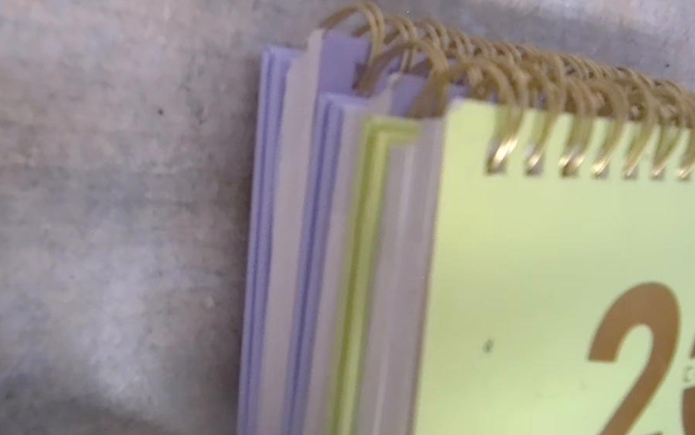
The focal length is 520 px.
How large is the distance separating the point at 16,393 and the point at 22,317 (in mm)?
12

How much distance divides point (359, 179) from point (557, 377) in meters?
0.046

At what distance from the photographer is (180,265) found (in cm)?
8.9

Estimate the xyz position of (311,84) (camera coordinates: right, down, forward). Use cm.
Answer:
(-0.7, -2.0, 8.6)

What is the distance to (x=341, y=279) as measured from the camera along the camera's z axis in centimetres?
7.6

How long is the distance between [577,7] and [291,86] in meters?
0.105

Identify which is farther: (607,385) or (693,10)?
(693,10)

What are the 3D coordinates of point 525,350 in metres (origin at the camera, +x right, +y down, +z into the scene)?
(0.025, 0.019, 0.086)

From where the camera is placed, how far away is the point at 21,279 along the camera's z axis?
0.230ft

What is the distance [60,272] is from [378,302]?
0.049m

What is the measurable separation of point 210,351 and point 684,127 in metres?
0.092

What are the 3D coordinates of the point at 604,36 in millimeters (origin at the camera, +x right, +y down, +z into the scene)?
(68, -47, 176)

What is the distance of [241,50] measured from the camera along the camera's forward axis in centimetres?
9.3

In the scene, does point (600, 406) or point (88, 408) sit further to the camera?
point (600, 406)

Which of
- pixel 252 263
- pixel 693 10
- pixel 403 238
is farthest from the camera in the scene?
pixel 693 10

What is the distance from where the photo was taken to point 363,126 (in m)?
0.073

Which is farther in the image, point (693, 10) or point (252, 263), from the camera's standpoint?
point (693, 10)

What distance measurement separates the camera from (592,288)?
0.096 m

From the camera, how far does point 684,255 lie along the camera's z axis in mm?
115

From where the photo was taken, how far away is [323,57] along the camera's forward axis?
0.086m

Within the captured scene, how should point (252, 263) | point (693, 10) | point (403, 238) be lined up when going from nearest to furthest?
point (403, 238), point (252, 263), point (693, 10)

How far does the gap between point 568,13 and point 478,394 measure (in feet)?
0.376

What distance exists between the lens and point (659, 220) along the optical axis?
0.106 metres
